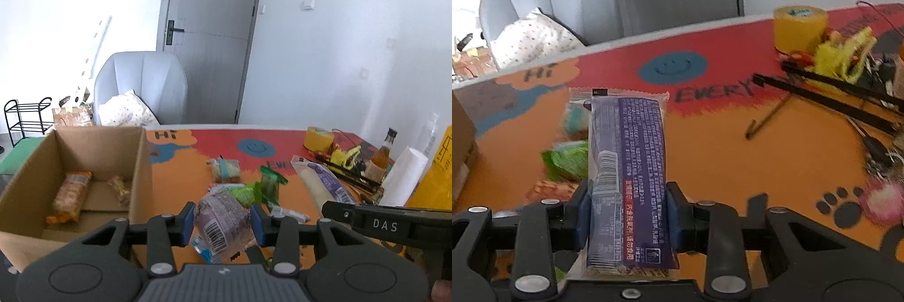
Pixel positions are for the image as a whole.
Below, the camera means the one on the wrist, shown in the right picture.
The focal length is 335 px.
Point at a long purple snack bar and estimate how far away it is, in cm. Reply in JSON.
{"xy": [633, 166], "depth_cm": 13.9}
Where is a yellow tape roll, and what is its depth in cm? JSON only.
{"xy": [801, 27], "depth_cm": 38.0}
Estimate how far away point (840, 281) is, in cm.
5.1
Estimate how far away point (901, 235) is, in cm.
17.4
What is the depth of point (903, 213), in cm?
18.3
